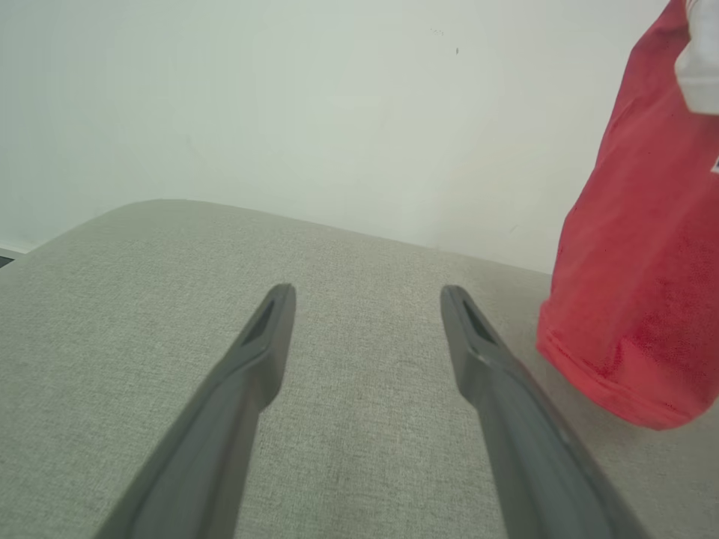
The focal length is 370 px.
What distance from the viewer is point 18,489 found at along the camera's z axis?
157 mm

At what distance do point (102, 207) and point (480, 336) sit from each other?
799 millimetres

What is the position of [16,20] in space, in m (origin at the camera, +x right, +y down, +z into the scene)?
(-0.557, -0.407, 0.547)

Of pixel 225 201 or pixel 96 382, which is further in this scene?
pixel 225 201

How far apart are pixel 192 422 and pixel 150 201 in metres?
0.52

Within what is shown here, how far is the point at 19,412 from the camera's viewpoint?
18.6cm

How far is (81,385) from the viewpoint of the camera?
207 millimetres

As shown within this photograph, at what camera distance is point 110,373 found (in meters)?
0.22

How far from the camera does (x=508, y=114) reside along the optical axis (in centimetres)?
57.1

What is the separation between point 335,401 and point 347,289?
12.8 cm

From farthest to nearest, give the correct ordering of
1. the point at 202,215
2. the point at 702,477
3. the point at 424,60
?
1. the point at 424,60
2. the point at 202,215
3. the point at 702,477

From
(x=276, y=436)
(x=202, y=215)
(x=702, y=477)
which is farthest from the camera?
(x=202, y=215)

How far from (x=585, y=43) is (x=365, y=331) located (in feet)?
1.82

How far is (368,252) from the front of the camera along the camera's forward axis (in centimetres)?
41.9

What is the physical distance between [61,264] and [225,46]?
1.384 feet

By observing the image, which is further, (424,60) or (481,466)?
(424,60)

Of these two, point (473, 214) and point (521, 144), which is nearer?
point (521, 144)

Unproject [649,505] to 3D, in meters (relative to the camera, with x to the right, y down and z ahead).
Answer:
(0.176, 0.143, 0.203)

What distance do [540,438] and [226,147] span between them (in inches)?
25.95

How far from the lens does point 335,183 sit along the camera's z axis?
0.63 m

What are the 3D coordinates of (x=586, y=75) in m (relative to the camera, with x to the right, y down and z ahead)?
(0.341, -0.294, 0.541)

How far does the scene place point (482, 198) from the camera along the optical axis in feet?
2.06

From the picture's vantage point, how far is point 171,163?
63.4 centimetres
